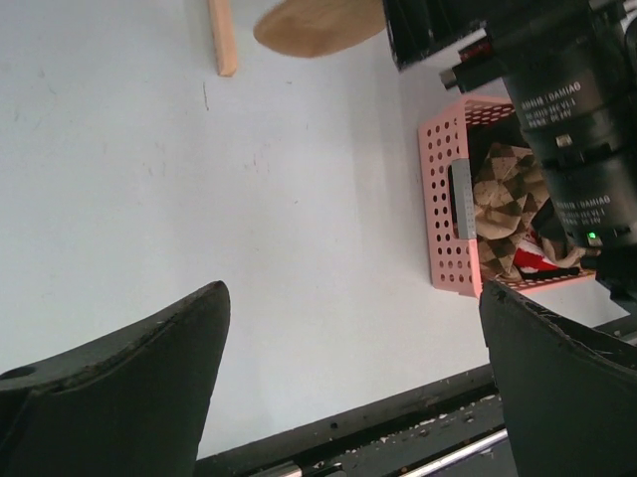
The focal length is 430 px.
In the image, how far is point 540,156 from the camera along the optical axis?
213 mm

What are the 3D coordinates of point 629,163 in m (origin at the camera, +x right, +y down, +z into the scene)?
(0.146, -0.035, 0.186)

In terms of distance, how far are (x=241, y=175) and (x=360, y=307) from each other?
0.590 feet

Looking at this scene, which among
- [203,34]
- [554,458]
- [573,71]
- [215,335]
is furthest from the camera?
[203,34]

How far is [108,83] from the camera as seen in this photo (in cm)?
36.0

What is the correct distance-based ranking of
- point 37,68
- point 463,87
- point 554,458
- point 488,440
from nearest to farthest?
1. point 554,458
2. point 463,87
3. point 37,68
4. point 488,440

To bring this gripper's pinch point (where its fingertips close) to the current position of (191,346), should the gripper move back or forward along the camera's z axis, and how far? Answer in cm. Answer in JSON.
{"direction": "back", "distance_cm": 3.0}

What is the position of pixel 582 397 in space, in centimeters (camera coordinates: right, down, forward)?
(5.1, 3.0, 7.7)

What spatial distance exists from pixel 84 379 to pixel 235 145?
34.5 centimetres

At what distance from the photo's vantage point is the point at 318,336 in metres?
0.426

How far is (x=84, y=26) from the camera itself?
355 millimetres

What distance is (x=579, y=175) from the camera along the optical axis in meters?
0.199

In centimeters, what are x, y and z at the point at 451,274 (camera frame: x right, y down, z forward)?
(14.3, 3.9, 44.8)

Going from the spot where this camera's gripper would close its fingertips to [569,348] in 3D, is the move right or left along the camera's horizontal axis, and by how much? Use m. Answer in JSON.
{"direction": "right", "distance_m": 0.039}

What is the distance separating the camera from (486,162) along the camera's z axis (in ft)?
1.383

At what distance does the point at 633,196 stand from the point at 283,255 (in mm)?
291

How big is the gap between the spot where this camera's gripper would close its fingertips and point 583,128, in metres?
0.137

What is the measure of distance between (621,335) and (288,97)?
65.7cm

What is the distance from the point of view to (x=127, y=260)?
0.359m

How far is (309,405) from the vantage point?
41.8 cm

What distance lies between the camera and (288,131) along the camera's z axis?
42.2 cm

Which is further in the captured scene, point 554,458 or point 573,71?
point 573,71

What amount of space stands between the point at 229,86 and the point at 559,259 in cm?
37.1

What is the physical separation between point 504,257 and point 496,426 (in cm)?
23.9

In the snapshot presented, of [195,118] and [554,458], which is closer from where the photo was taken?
[554,458]

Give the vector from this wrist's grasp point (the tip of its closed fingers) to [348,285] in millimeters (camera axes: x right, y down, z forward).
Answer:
(20, 31, 293)

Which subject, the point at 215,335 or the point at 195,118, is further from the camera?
the point at 195,118
